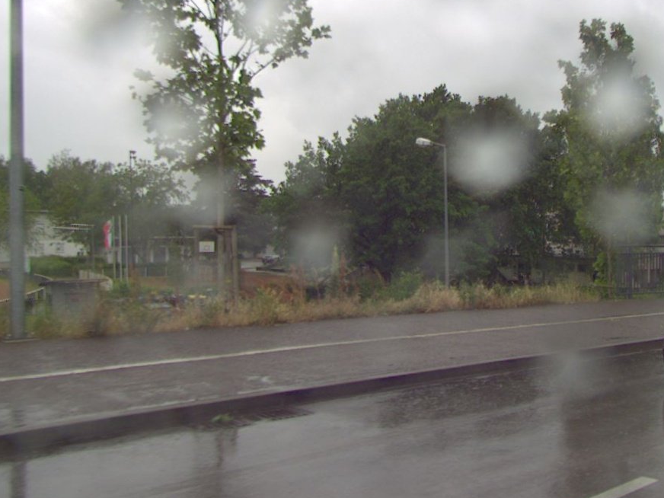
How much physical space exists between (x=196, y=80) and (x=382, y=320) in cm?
511

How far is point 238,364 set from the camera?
8833 millimetres

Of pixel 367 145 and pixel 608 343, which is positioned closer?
pixel 608 343

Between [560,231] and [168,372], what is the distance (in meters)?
49.9

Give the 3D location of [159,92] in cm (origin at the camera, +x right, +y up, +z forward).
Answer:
(-309, 271, 1377)

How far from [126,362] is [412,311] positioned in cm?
654

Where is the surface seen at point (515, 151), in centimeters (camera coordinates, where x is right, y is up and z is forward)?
(1256, 643, 5124)

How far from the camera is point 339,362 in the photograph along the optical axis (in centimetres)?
899

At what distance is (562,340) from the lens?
10945 mm

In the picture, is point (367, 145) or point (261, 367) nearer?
point (261, 367)

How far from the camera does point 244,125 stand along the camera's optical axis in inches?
502

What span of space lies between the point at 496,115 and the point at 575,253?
12.6 meters

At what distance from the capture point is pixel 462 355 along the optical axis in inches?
386

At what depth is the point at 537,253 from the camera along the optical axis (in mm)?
50767

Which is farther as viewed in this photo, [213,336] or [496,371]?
[213,336]

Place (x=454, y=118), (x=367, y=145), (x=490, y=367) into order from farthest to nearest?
(x=454, y=118)
(x=367, y=145)
(x=490, y=367)

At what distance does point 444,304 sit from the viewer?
49.9ft

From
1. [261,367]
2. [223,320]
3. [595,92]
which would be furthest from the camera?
[595,92]

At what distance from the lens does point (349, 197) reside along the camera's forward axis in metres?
47.0

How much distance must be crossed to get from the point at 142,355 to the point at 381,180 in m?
36.6

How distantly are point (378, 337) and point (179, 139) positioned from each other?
535 centimetres

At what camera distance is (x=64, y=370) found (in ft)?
27.5

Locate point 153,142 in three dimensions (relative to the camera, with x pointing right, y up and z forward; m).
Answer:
(-2.99, 1.72, 12.88)
